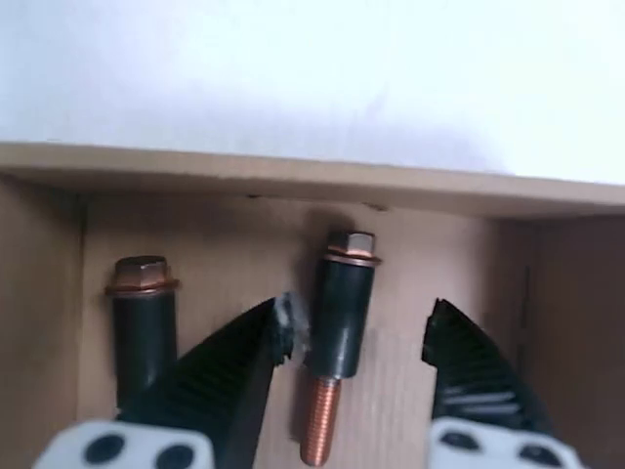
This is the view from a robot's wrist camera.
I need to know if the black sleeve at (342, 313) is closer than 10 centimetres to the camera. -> No.
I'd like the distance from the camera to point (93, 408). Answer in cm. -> 14.3 centimetres.
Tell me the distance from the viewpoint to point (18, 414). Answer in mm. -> 111 millimetres.
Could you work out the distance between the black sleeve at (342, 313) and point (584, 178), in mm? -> 99 millimetres.
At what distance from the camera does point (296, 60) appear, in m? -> 0.145 metres.
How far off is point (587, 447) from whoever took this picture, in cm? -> 12.2 centimetres.
